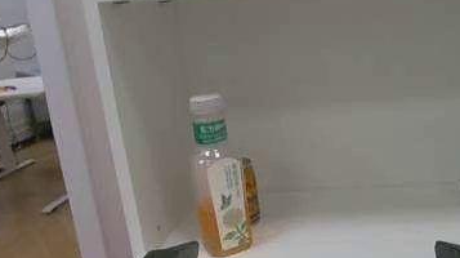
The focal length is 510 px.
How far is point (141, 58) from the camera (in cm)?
67.0
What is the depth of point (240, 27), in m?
0.79
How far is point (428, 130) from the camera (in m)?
0.79
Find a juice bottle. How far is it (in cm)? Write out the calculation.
Position in the image: (217, 172)
Opposite edges: (206, 94), (228, 254)
Apparent size = √((228 − 206)² + (254 − 94)²) = 162 px
Actual size ≈ 20.4 cm
Distance from the camera = focal length × actual size ÷ apparent size = 510 × 20.4 ÷ 162 = 64.2 cm
